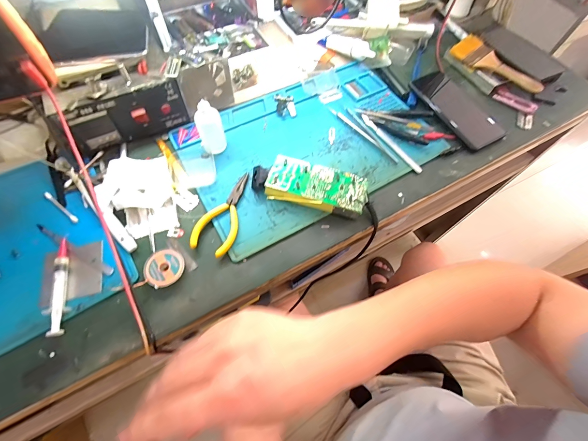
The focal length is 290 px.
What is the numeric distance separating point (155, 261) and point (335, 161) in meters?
0.28

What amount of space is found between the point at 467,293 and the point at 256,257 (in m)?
0.24

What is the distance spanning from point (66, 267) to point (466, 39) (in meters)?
0.73

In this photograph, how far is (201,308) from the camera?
13.21 inches

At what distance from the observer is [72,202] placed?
38.6 centimetres

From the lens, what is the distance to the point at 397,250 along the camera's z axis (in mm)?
1209

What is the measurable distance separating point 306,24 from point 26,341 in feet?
2.22

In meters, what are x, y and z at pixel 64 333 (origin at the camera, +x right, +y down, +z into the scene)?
(-0.249, 0.122, 0.310)

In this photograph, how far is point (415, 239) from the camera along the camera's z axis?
117.4 cm

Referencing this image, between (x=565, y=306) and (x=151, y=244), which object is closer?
(x=565, y=306)

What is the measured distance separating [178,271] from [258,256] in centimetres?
9.7

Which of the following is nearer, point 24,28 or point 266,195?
point 24,28

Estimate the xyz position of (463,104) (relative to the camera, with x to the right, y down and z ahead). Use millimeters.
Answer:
(299, -205, 503)

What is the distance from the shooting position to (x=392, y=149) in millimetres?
441

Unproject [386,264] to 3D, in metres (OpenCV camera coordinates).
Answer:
(0.362, 0.170, 1.123)

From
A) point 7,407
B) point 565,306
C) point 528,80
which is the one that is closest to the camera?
point 565,306

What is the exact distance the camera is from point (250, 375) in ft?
0.59

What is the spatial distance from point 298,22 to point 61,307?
0.62 meters

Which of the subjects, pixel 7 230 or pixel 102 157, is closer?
pixel 7 230

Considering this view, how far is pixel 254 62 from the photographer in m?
0.53

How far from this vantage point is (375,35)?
21.69 inches

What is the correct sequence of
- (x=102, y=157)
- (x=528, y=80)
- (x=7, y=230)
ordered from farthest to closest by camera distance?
(x=528, y=80) → (x=102, y=157) → (x=7, y=230)

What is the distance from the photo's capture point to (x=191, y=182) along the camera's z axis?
41.0 centimetres
